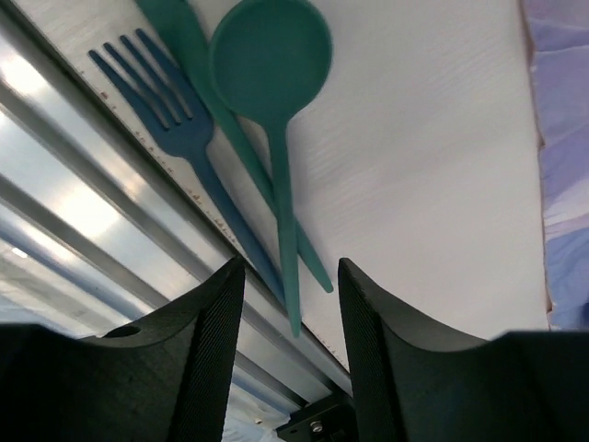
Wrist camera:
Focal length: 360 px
- What is the current distance between the fingertips and the teal spoon @ [271, 45] in inches? Round it.
- About 3 inches.
